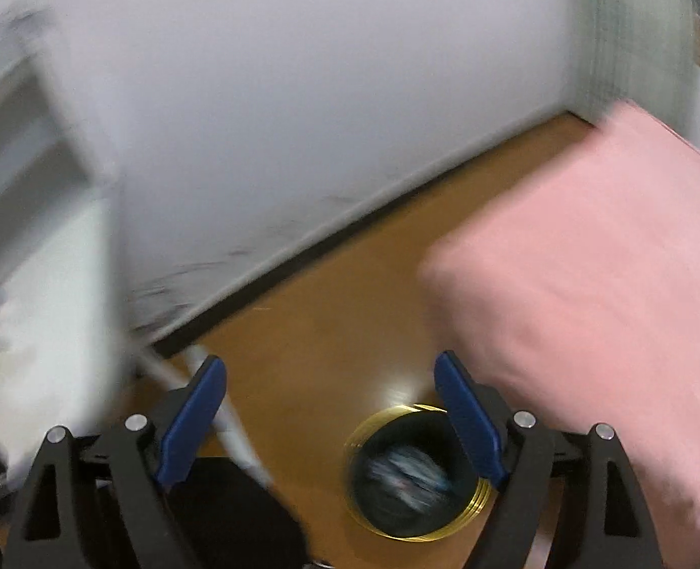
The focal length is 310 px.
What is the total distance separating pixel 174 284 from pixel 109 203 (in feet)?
1.664

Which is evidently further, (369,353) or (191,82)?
(369,353)

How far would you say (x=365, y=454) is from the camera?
49.8 cm

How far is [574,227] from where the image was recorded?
0.468m

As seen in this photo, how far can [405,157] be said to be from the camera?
1.045 metres

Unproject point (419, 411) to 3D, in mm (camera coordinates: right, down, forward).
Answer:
(123, 220, 500)

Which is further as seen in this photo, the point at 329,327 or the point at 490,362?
the point at 329,327

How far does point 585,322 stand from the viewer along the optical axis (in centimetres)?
35.5

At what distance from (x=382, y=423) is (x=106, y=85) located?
828 mm

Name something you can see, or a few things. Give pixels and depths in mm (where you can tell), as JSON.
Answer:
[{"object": "black chair", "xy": [229, 518]}, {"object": "white pole", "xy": [229, 427], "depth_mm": 731}, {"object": "packet", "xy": [406, 473], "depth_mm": 580}, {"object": "white desk", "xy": [27, 301]}, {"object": "pink bed", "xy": [608, 276]}, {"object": "bin", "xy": [411, 536]}]

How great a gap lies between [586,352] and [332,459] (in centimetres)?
59.5

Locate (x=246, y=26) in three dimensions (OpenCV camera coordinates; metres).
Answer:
(-0.216, -0.566, 0.475)

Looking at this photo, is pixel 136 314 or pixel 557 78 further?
pixel 557 78

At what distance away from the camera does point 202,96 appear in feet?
1.751

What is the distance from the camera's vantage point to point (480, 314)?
428mm

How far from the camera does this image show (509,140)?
1497 millimetres

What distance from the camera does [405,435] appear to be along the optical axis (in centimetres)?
63.7

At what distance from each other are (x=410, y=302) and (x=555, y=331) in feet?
1.888
